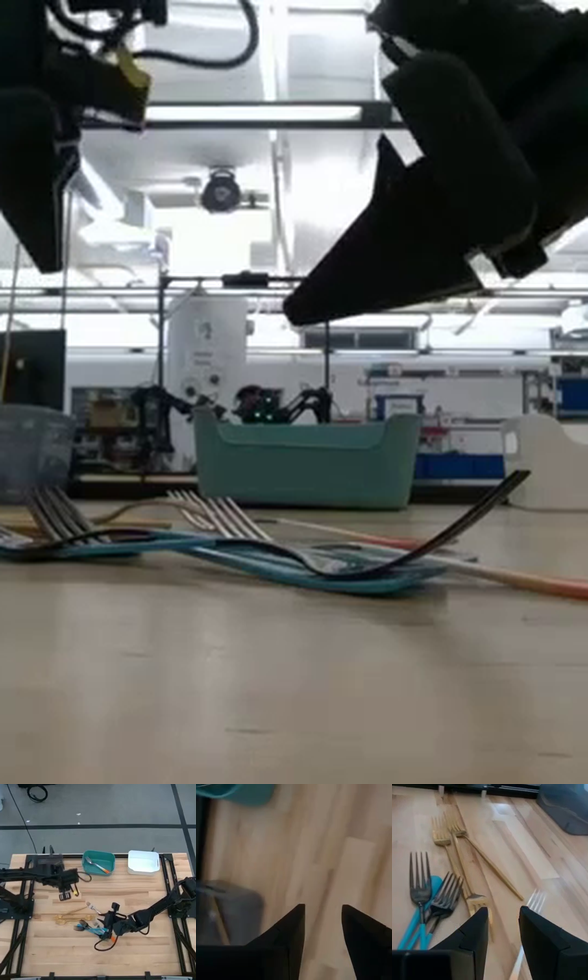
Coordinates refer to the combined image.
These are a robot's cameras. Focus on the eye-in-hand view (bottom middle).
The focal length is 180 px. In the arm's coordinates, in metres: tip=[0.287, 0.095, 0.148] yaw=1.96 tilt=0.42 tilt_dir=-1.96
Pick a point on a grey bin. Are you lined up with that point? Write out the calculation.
Grey bin: pixel (216, 901)
Where the gripper would land: (350, 890)
Gap right in the image ≈ -0.248 m
Gap up in the image ≈ -0.027 m
Image right, in the arm's axes = (cos(yaw), sin(yaw)) = (cos(1.96), sin(1.96)) = (-0.379, 0.925)
Image up, in the arm's axes = (-sin(yaw), cos(yaw)) = (-0.925, -0.379)
Move = gap right · image right + gap up · image up = -0.248 · (-0.379, 0.925) + (-0.027) · (-0.925, -0.379) = (0.119, -0.219) m
Goal = tip + move = (0.287, 0.095) + (0.119, -0.219) = (0.406, -0.124) m
Distance to move = √(0.119² + (-0.219)²) = 0.249 m
Lined up (within 0.02 m)? 0.249 ≥ 0.02, so no
